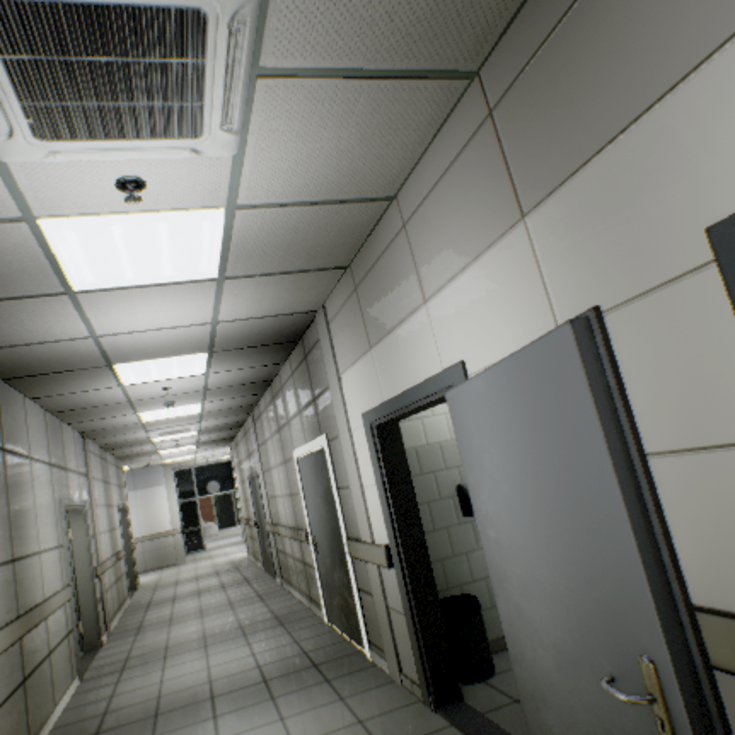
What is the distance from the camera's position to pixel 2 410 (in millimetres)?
4975

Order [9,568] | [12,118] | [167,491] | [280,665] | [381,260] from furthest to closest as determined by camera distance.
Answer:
1. [167,491]
2. [280,665]
3. [9,568]
4. [381,260]
5. [12,118]

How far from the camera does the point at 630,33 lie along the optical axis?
1704mm

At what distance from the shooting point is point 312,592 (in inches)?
296

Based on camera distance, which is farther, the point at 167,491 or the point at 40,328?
the point at 167,491

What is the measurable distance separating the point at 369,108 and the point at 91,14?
1185 mm

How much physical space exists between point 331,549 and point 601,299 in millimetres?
4865

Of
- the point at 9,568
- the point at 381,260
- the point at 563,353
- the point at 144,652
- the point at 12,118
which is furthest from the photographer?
the point at 144,652

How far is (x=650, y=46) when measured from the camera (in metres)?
1.65

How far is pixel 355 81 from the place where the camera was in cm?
225

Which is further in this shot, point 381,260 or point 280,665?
point 280,665

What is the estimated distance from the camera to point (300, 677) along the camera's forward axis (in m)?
5.05

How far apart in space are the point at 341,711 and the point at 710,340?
3.91 m

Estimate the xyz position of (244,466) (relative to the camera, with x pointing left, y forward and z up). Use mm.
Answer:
(3076, 13318, -2456)

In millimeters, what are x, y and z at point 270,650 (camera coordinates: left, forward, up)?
(1117, 6090, -3207)

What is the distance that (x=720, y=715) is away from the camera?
143cm

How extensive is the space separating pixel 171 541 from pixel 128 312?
15.3 m

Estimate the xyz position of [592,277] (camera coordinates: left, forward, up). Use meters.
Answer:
(-0.78, 1.98, 0.32)

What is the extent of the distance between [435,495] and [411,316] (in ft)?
7.23

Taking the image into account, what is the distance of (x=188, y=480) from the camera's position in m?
21.1

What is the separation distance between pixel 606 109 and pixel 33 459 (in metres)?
6.24

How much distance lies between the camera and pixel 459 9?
2.02 metres

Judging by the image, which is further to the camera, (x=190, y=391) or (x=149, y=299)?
(x=190, y=391)
